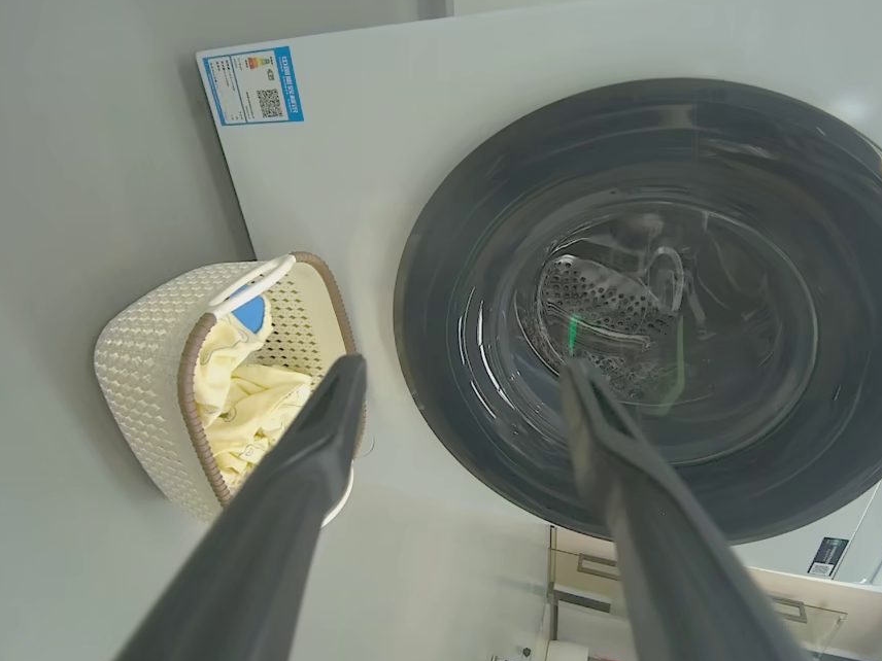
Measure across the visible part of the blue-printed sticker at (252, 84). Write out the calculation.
Actual span ≈ 6.4 cm
Opposite edges: (248, 51), (258, 122)
Span in the image = √((258 - 248)² + (122 - 51)²) = 72 px
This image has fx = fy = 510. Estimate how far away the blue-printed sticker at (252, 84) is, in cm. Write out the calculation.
Depth = focal length · actual span / span in the image = 510 · 6.4 / 72 = 45.3 cm
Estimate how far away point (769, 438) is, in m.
0.482
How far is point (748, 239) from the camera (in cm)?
41.7
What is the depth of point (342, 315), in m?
0.574
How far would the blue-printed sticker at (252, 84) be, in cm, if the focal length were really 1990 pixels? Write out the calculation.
Depth = focal length · actual span / span in the image = 1990 · 6.4 / 72 = 176.9 cm
